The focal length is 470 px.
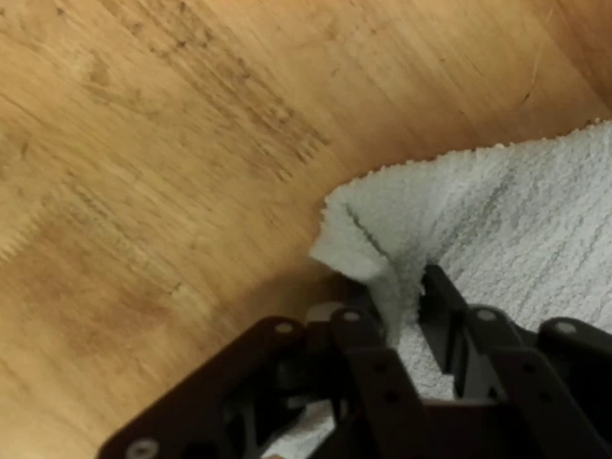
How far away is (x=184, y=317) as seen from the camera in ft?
0.560

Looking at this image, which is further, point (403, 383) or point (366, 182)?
point (366, 182)

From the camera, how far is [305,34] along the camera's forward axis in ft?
0.507

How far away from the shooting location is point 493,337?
117mm

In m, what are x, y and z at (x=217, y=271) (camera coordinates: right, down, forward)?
(-0.032, 0.015, 0.168)

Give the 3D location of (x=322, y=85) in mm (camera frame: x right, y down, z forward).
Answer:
(5, -48, 157)

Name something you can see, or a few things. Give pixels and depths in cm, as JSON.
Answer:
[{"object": "white towel", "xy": [585, 241], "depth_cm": 15.8}]

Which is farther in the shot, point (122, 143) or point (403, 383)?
point (122, 143)

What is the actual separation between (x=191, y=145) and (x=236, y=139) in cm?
1.5

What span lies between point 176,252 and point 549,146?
132 mm

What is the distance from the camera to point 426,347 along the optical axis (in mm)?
161

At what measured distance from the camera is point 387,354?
0.332 feet

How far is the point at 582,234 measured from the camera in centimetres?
15.7

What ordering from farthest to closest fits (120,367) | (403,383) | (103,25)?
(120,367) > (103,25) > (403,383)

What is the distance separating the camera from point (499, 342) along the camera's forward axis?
4.51 inches

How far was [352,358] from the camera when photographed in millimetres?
100

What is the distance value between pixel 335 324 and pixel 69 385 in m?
0.114
